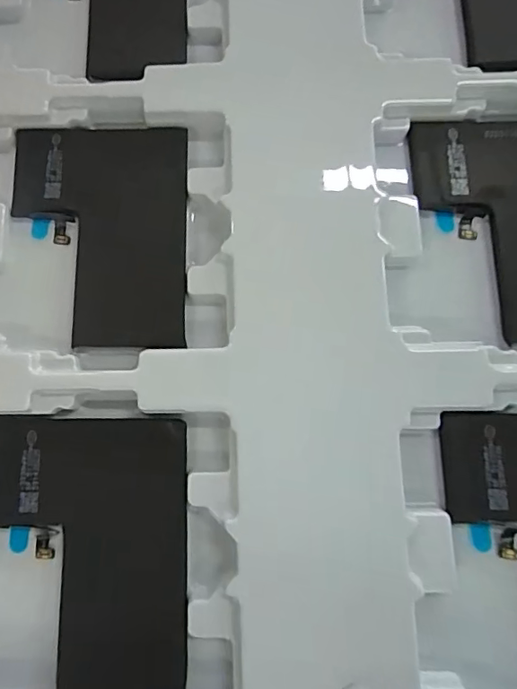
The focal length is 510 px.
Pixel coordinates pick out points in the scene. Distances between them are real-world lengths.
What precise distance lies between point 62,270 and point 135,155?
0.048 metres

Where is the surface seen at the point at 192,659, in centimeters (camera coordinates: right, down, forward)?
(-2.0, 9.1, 15.8)

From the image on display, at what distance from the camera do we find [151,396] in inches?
6.06

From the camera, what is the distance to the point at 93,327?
165 mm

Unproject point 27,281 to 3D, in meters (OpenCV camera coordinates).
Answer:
(-0.080, -0.022, 0.167)

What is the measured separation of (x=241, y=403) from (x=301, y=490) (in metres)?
0.030

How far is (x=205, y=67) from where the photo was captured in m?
0.166

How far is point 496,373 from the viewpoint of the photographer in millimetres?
164

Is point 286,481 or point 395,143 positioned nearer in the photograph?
point 286,481

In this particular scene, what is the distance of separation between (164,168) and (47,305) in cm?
6.3

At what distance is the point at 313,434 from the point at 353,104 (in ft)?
0.365

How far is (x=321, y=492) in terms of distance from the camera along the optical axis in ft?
0.513

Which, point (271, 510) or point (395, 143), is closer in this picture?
point (271, 510)

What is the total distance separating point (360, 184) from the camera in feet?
0.546

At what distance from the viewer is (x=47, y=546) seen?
15.8 cm

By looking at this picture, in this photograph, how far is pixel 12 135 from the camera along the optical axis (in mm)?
166

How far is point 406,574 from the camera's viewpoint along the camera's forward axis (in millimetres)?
155

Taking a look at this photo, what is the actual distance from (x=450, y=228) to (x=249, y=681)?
14.9cm

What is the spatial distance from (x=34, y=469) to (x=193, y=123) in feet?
0.413

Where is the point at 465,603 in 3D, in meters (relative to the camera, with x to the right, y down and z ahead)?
(0.060, 0.075, 0.166)
